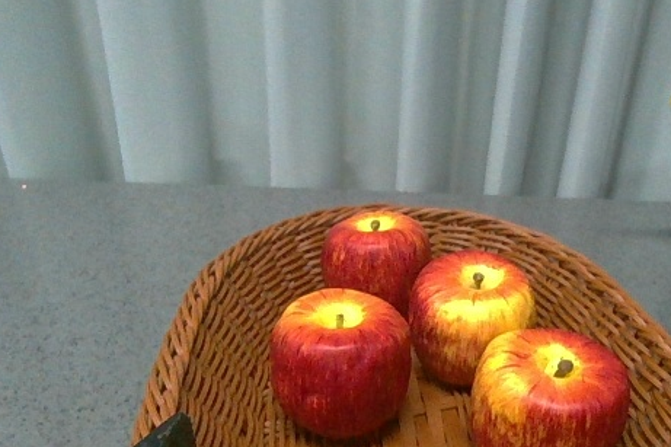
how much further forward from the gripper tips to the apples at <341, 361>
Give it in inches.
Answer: 5.1 inches
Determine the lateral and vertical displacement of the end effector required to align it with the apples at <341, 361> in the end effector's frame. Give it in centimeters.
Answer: 2.4 centimeters to the left; 8.3 centimeters down
